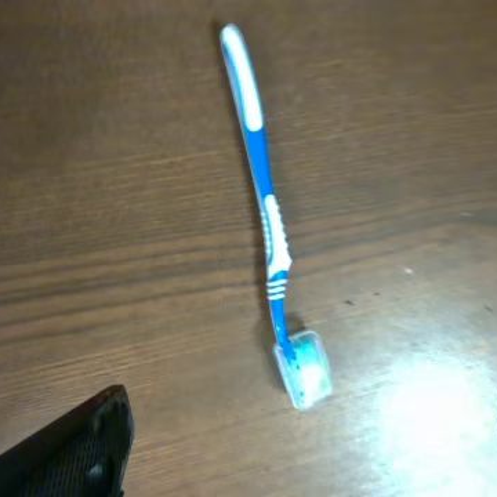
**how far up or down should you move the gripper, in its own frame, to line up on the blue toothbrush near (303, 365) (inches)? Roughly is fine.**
down 3 inches

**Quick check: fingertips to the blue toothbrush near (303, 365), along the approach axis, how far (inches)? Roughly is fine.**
4 inches

